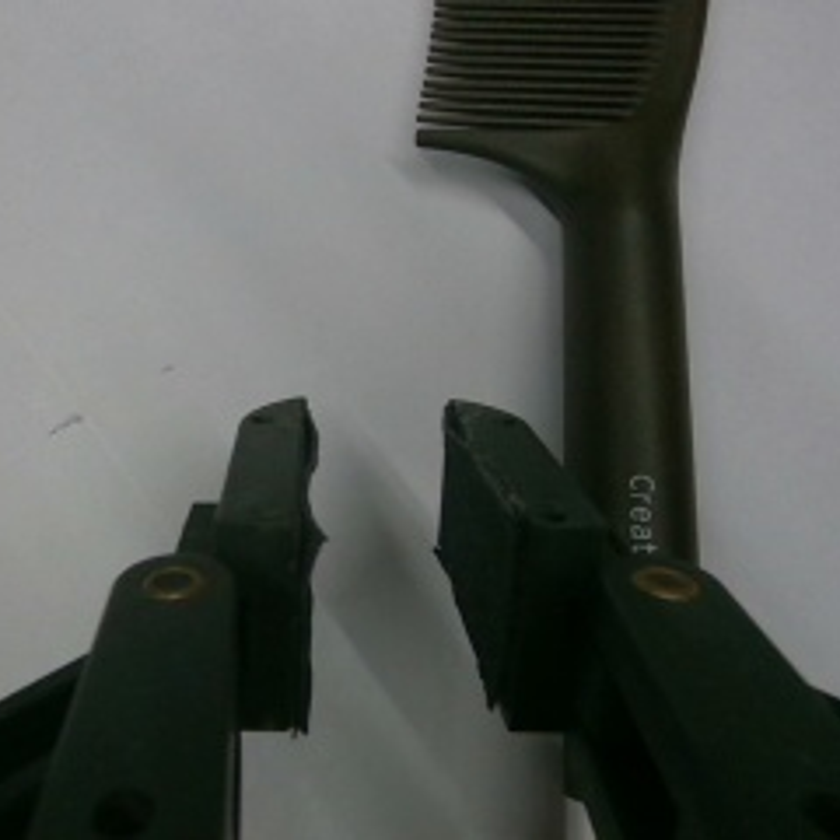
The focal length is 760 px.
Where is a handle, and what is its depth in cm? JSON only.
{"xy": [628, 393], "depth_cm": 11.3}
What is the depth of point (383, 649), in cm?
12.0
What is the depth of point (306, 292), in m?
0.134
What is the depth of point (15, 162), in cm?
14.0
